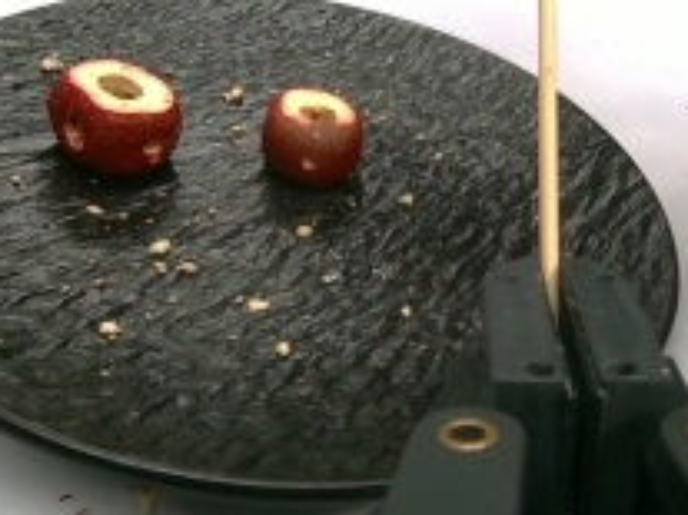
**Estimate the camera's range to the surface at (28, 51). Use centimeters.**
22.7

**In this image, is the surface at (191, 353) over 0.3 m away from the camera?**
No

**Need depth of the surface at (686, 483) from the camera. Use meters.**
0.059

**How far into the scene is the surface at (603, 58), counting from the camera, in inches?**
13.6

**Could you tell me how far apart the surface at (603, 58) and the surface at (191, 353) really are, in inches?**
10.8

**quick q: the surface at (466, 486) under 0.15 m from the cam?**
Yes

